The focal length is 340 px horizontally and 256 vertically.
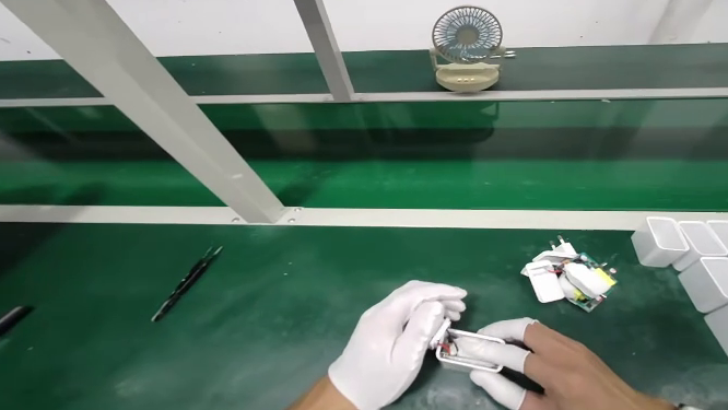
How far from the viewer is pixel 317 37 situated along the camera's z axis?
0.660 metres

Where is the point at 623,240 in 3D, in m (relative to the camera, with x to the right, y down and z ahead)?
(0.334, 0.064, 0.390)

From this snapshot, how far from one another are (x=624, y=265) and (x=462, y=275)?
0.654 feet

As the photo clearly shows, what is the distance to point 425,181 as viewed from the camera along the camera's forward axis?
1.831 feet

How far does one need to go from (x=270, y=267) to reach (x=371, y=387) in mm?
247

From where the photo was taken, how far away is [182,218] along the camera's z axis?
606 mm

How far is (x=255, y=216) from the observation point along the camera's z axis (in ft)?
1.715

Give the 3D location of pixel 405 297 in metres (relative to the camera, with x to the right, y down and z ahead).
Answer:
(0.039, 0.106, 0.313)

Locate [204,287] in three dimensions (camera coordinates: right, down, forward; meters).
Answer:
(-0.187, 0.130, 0.496)

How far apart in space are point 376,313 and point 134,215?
49.7 centimetres

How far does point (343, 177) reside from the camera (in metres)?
0.607

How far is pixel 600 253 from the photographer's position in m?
0.385

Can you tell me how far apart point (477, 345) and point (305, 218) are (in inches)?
12.95

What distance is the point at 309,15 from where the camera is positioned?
0.612 m

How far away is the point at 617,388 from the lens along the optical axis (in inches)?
9.92

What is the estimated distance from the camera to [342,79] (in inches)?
29.25

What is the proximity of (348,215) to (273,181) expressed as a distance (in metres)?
0.192
